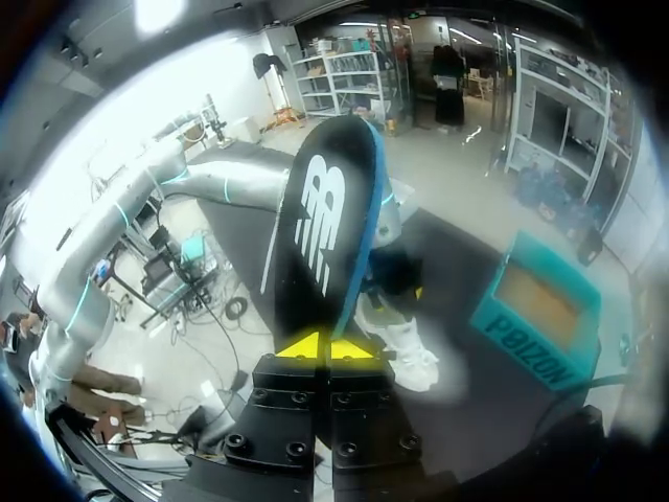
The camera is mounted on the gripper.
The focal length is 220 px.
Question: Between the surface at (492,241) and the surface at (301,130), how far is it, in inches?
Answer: 157.3

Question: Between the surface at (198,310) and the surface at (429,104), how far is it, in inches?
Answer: 230.9

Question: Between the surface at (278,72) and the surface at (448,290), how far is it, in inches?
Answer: 203.5

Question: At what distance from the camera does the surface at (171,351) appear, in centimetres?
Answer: 144.1

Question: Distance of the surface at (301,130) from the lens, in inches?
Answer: 158.1

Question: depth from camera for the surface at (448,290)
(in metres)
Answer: 0.573

